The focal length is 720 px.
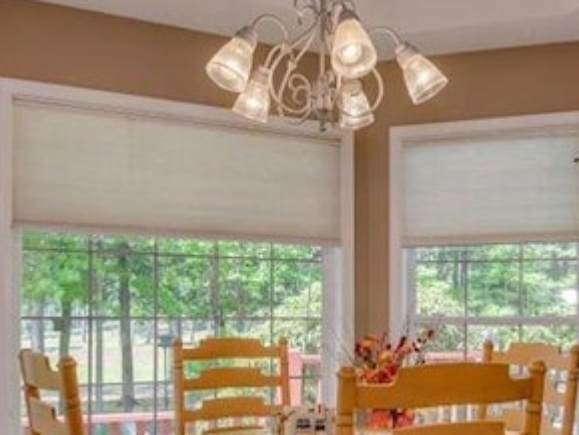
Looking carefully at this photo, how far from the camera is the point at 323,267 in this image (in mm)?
3706

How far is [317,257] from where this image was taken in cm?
371

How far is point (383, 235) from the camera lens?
12.0 feet

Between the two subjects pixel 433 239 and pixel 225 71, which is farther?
pixel 433 239

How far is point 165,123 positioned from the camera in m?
3.41

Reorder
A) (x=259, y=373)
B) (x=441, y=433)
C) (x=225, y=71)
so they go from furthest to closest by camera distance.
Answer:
(x=259, y=373) > (x=225, y=71) > (x=441, y=433)

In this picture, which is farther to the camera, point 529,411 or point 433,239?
point 433,239

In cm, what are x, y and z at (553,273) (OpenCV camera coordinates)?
(130, 28, 340)

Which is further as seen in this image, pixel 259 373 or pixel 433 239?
pixel 433 239

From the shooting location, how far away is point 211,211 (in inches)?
135

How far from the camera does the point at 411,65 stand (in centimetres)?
213

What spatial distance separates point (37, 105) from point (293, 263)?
1373 millimetres

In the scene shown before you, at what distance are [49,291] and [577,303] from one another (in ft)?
8.01

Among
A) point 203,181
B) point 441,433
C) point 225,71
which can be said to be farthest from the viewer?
point 203,181

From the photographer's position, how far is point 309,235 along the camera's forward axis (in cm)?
361

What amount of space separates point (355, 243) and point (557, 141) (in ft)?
3.63

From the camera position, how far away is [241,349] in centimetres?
282

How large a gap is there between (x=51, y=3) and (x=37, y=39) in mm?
166

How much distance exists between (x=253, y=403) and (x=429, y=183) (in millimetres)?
1474

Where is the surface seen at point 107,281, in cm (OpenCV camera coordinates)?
(-82, 30, 330)

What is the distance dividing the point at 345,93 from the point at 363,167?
4.93 ft

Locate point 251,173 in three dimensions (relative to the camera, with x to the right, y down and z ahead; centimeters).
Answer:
(-18, -20, 354)

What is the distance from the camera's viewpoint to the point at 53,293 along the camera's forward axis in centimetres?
321
